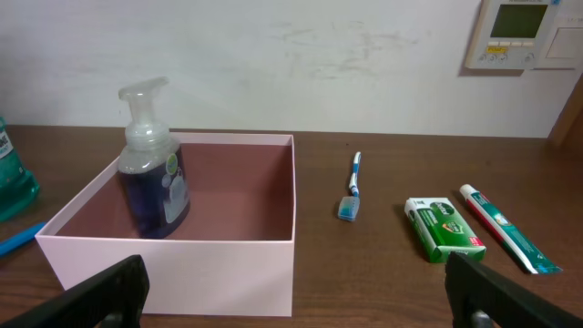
If you walked around to the far side and faced the camera, would the bottle at (150, 165) be on your left or right relative to the toothpaste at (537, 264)?
Right.
If a divider were set up midway between the toothpaste and the bottle at (150, 165), which compartment would the toothpaste end up in, from the camera's view: right or left?
Right.
